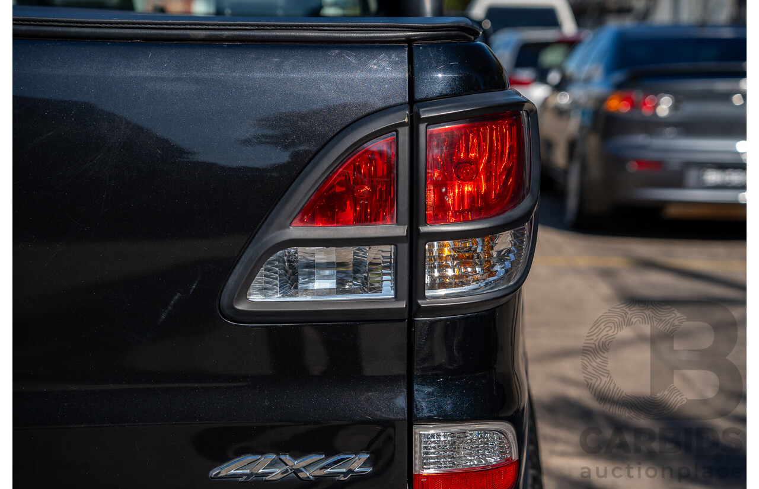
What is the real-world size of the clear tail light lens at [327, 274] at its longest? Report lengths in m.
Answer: The estimate for the length of the clear tail light lens at [327, 274] is 0.16 m.
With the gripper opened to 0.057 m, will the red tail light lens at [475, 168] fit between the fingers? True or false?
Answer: false
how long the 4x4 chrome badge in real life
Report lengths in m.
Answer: Along its longest axis, the 4x4 chrome badge measures 0.18 m.
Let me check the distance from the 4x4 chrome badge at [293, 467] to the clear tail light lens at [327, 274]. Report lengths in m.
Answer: The direct distance between the 4x4 chrome badge at [293, 467] and the clear tail light lens at [327, 274] works out to 0.22 m.
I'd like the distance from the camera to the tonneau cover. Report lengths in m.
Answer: Looking through the camera, the tonneau cover is about 1.27 m away.
